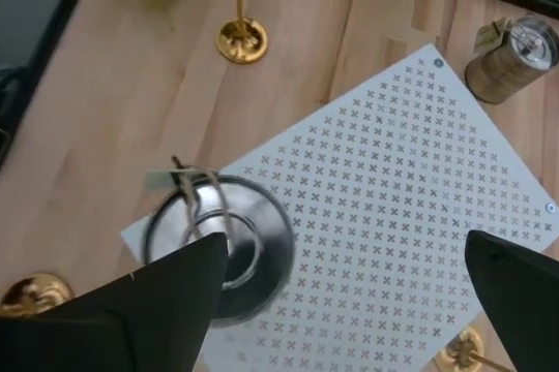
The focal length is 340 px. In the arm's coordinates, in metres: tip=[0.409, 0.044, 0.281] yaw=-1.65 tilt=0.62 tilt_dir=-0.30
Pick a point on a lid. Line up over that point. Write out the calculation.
Lid: at (268, 248)
Spot straight below the gripper: (298, 261)
Offset right in the picture ≈ -0.024 m
Offset up in the picture ≈ 0.003 m
Picture right, in the arm's axes = (cos(yaw), sin(yaw)) = (cos(-1.65), sin(-1.65)) = (-0.079, -0.997)
Picture up, in the arm's axes = (-sin(yaw), cos(yaw)) = (0.997, -0.079)
Move = offset right × picture right + offset up × picture up = -0.024 × (-0.079, -0.997) + 0.003 × (0.997, -0.079) = (0.005, 0.024) m
Goal = tip + move = (0.409, 0.044) + (0.005, 0.024) = (0.414, 0.068) m
Length of the move = √(0.005² + 0.024²) = 0.025 m
Lined up before moving (within 0.02 m)? 0.025 ≥ 0.02, so no
